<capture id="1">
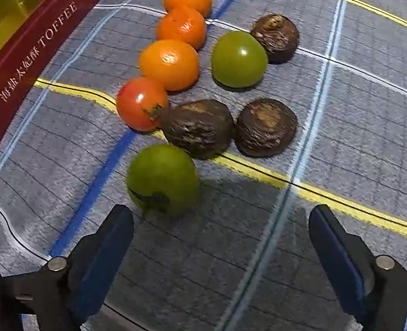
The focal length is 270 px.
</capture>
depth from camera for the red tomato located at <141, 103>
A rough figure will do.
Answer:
The distance from the camera to the red tomato located at <141, 103> is 145 mm.
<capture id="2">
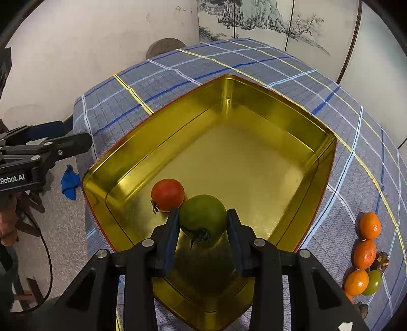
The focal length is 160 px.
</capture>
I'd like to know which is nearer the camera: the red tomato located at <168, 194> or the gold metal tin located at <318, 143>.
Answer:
Looking at the red tomato located at <168, 194> and the gold metal tin located at <318, 143>, the camera sits closer to the red tomato.
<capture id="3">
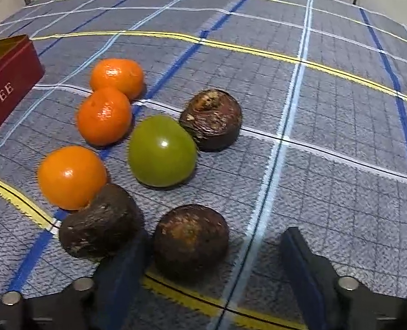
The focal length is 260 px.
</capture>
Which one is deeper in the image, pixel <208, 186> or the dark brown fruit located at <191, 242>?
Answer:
Comparing the dark brown fruit located at <191, 242> with pixel <208, 186>, the object at greater depth is pixel <208, 186>.
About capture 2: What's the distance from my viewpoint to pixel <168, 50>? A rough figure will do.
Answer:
From where the picture was taken, pixel <168, 50> is about 1173 mm away.
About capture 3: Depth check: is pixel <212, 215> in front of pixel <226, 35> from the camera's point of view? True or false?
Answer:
True
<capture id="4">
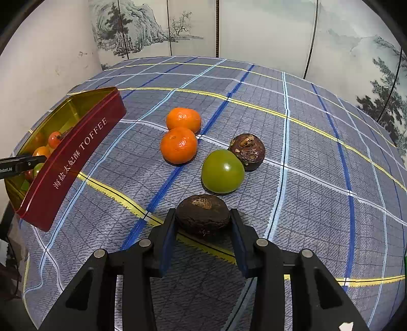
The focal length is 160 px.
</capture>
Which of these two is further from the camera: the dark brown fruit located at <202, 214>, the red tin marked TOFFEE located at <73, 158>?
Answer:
Looking at the dark brown fruit located at <202, 214> and the red tin marked TOFFEE located at <73, 158>, the one further back is the red tin marked TOFFEE.
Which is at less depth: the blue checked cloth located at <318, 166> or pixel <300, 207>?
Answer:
The nearer to the camera, of the blue checked cloth located at <318, 166> and pixel <300, 207>, is pixel <300, 207>.
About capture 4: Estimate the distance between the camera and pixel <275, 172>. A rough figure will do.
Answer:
In camera coordinates, pixel <275, 172> has a depth of 151 mm.
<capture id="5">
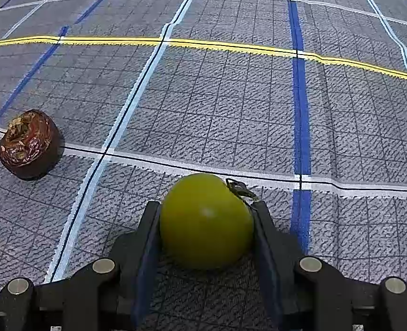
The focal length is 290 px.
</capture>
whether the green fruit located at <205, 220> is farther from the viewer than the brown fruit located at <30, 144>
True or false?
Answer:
False
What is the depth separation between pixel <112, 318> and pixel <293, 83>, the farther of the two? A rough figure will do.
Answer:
Pixel <293, 83> is more remote from the camera than pixel <112, 318> by 112 mm.
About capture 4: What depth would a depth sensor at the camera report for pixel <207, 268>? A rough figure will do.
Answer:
Looking through the camera, pixel <207, 268> is about 102 mm away.
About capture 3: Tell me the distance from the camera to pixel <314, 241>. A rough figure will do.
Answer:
The camera sees pixel <314, 241> at a depth of 120 mm.
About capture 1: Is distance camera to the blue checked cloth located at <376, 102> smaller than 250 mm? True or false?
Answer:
True
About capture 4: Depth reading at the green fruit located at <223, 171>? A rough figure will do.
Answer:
The estimated depth of the green fruit located at <223, 171> from the camera is 119 mm.
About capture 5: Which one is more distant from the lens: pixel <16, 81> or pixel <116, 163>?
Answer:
Comparing pixel <116, 163> and pixel <16, 81>, the more distant object is pixel <16, 81>.
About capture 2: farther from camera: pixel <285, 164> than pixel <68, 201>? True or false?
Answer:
False
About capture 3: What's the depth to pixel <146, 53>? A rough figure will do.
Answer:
Pixel <146, 53> appears at a camera distance of 239 mm.
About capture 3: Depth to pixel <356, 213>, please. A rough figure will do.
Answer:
From the look of it, pixel <356, 213> is 127 mm from the camera.
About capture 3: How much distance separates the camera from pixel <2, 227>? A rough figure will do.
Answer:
From where the picture was taken, pixel <2, 227> is about 119 mm away.
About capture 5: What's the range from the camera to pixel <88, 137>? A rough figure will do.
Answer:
The estimated depth of pixel <88, 137> from the camera is 161 mm.
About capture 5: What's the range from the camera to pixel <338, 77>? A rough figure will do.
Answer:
The camera depth at pixel <338, 77> is 180 mm.
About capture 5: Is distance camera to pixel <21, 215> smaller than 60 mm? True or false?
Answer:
False
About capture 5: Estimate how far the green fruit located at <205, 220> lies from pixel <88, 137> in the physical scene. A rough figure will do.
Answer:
The green fruit located at <205, 220> lies at a distance from pixel <88, 137> of about 101 mm.
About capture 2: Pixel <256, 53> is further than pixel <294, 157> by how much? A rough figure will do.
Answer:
Compared with pixel <294, 157>, pixel <256, 53> is farther from the lens by 191 mm.
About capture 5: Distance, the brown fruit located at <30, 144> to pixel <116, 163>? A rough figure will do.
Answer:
The actual distance between the brown fruit located at <30, 144> and pixel <116, 163> is close to 48 mm.
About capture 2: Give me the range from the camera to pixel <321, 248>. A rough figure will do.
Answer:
The camera sees pixel <321, 248> at a depth of 118 mm.
